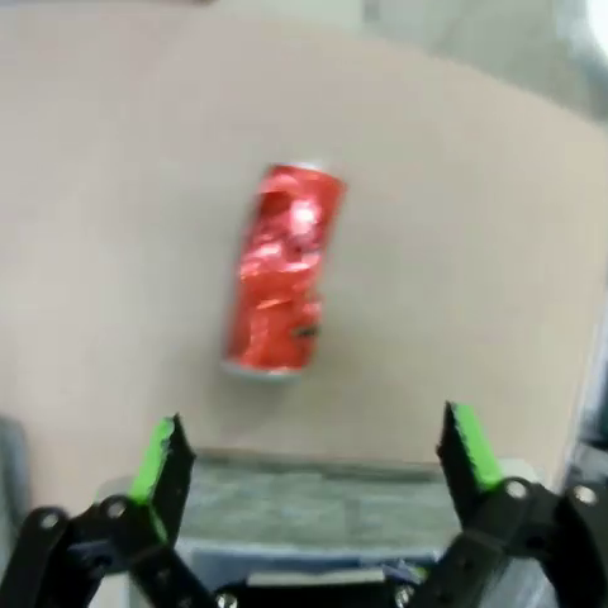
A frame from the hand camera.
Query: Hey, how wide's the red can?
Result: approx. 2.0 inches
Query: From the image, estimate how long the red can really is.
Result: approx. 5.1 inches
Query: How far into the scene is the red can, counting from the camera?
Result: approx. 10.6 inches
